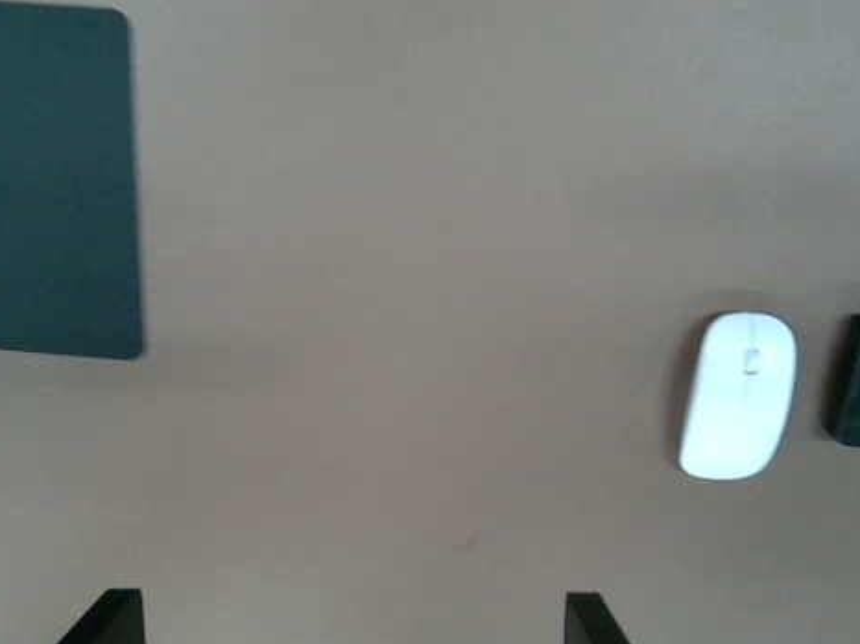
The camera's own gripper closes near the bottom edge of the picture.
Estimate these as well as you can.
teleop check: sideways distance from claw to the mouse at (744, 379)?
21.9 cm right
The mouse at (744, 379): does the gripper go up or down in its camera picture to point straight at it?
up
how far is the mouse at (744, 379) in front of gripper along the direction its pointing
27.1 cm
